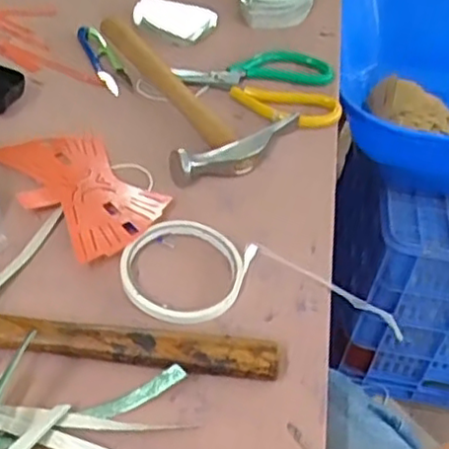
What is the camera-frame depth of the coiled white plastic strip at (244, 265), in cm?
48.9
